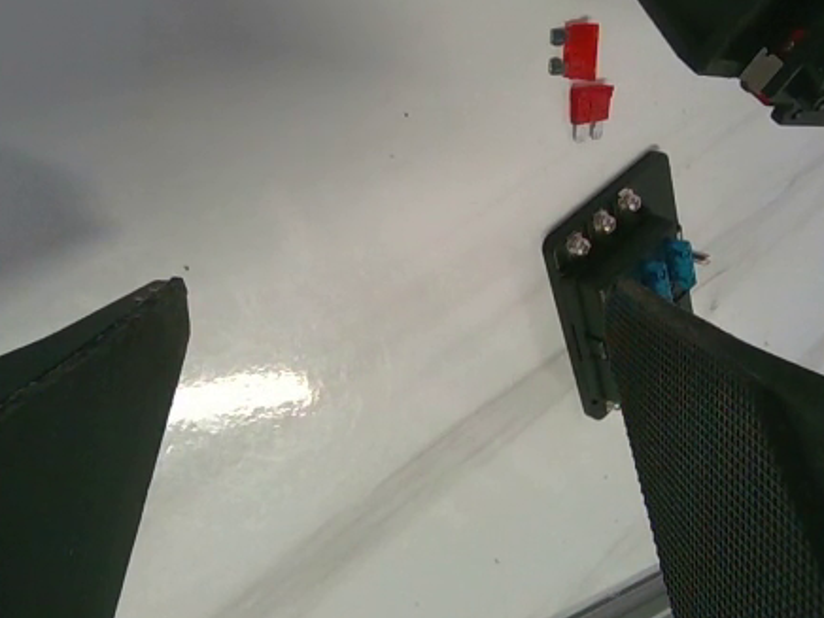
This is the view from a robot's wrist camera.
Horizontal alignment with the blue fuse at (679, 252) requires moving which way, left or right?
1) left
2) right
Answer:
2
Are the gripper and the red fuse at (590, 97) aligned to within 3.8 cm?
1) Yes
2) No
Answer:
2
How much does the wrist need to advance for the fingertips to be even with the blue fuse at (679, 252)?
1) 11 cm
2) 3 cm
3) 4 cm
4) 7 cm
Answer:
4
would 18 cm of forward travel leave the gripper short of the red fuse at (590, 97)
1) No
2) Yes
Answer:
1
